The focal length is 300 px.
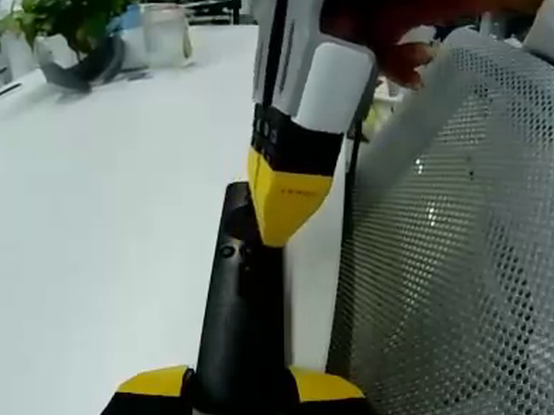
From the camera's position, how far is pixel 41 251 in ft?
0.539

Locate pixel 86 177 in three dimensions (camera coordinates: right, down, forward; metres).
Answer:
(-0.175, -0.030, 0.236)

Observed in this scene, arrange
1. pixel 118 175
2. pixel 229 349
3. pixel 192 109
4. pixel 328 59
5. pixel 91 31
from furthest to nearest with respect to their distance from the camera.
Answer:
pixel 91 31
pixel 192 109
pixel 118 175
pixel 229 349
pixel 328 59

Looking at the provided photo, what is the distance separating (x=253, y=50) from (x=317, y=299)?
2.318 feet

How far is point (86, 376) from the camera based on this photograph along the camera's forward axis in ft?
0.357

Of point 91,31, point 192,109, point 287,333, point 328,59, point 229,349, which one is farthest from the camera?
point 91,31

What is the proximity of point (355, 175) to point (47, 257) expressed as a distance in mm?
244

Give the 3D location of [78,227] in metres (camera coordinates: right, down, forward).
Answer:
(-0.146, 0.014, 0.186)

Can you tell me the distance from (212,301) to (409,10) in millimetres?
158

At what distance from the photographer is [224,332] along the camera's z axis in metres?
0.125

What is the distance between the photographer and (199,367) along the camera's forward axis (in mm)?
115

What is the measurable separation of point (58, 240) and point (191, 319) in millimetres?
124

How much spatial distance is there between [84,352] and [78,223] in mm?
108

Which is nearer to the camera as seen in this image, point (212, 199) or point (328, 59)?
point (328, 59)

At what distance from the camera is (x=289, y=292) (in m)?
0.163

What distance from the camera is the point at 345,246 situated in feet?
0.660

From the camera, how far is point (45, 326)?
0.405 feet

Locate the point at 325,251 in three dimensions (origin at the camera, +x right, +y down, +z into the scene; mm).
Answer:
(31, 28, 188)

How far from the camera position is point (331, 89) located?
3.40 inches

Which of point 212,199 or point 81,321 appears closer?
point 81,321

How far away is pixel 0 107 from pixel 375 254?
2.607 ft

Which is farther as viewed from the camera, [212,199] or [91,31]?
[91,31]

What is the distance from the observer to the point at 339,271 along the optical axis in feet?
0.618
